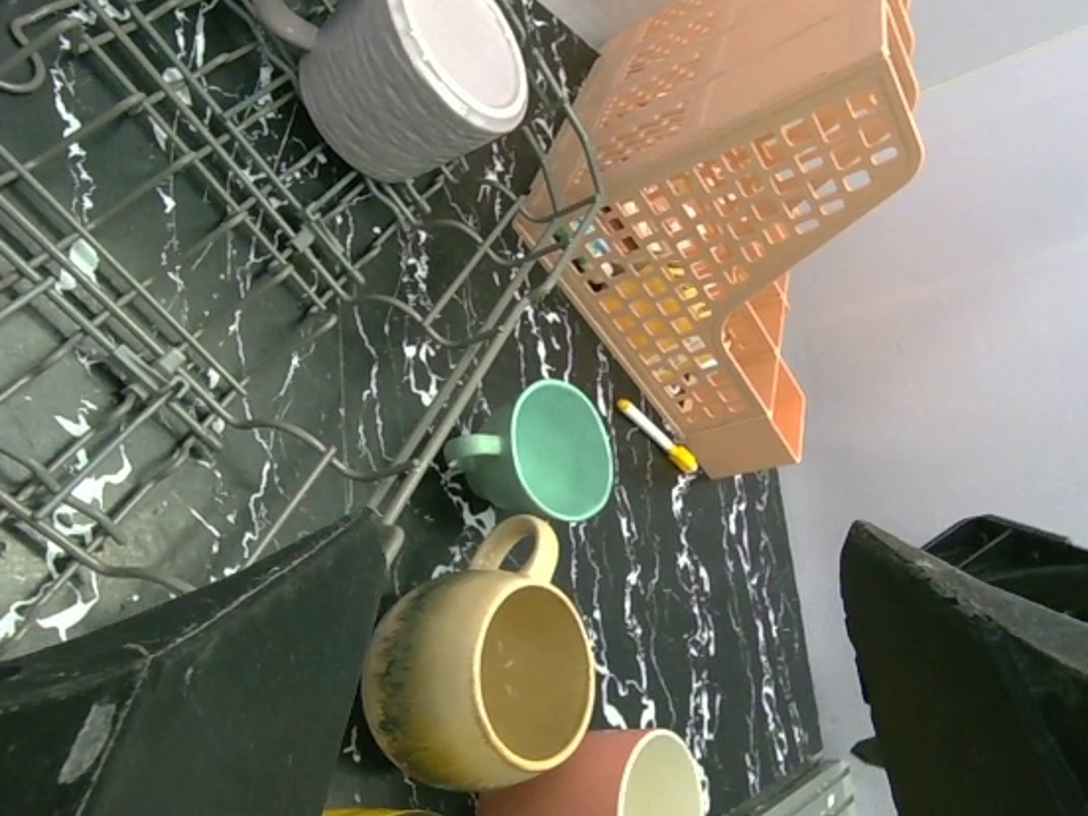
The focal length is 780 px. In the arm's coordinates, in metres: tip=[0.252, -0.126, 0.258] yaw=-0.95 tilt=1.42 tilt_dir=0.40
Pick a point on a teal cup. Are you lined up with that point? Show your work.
Teal cup: at (541, 458)
Where the gripper would land if lowered straight down: (40, 636)
Offset right in the picture ≈ 0.241 m
Offset up in the picture ≈ 0.148 m
Picture right, in the arm's axes = (cos(yaw), sin(yaw)) = (cos(-0.95), sin(-0.95)) = (0.582, -0.813)
Picture up, in the arm's axes = (-sin(yaw), cos(yaw)) = (0.813, 0.582)
Move = offset right × picture right + offset up × picture up = 0.241 × (0.582, -0.813) + 0.148 × (0.813, 0.582) = (0.261, -0.110) m
Goal = tip + move = (0.252, -0.126) + (0.261, -0.110) = (0.513, -0.236) m
Length of the move = √(0.261² + (-0.110)²) = 0.283 m
Lined up (within 0.02 m)? 0.283 ≥ 0.02, so no
